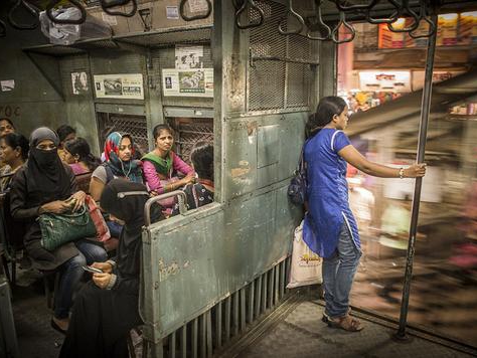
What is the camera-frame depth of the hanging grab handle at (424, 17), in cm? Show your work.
Opposite edges: (428, 0), (413, 38)
Actual size across the line of sight ~ 29.9 cm
Apparent size = sqrt((428 - 413)**2 + (38 - 0)**2) = 41 px
Focal length ~ 380 px
Distance from the camera = focal length * actual size / apparent size = 380 * 29.9 / 41 = 277.1 cm
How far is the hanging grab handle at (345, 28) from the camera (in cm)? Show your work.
Opposite edges: (342, 11), (342, 44)
Actual size across the line of sight ~ 22.5 cm
Apparent size = 44 - 11 = 33 px
Distance from the camera = focal length * actual size / apparent size = 380 * 22.5 / 33 = 259.1 cm
